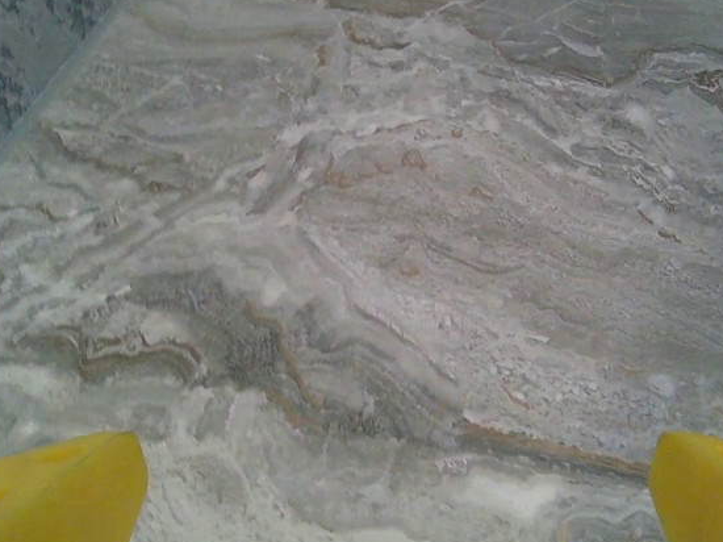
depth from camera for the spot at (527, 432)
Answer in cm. 20.5 centimetres
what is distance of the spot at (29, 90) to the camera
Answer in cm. 39.4 centimetres
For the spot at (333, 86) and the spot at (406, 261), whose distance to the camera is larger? The spot at (333, 86)
